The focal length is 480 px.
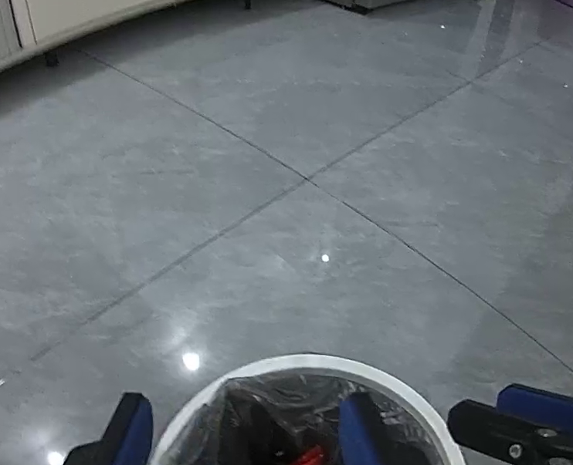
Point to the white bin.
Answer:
(439,439)

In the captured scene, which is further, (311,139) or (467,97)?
(467,97)

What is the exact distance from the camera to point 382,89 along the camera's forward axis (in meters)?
1.284

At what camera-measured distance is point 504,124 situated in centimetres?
122.5

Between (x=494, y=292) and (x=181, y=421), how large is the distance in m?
0.643

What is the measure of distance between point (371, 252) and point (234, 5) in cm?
137.3

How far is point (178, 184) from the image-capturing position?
0.934 metres

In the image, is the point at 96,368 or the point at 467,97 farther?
the point at 467,97

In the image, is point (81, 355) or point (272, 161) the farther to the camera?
point (272, 161)

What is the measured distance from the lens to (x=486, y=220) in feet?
3.019

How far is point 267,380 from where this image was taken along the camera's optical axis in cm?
35.4

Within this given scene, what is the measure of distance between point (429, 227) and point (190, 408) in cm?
66.8

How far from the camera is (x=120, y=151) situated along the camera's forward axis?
3.320ft

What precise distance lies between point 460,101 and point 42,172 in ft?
3.705

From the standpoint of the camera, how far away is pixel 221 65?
1332 millimetres

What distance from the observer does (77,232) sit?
82.9 cm

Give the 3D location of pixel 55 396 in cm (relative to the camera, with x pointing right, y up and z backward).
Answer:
(-33.1, -23.3, -59.5)

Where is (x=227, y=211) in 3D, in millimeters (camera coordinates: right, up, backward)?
(-110, 40, -885)
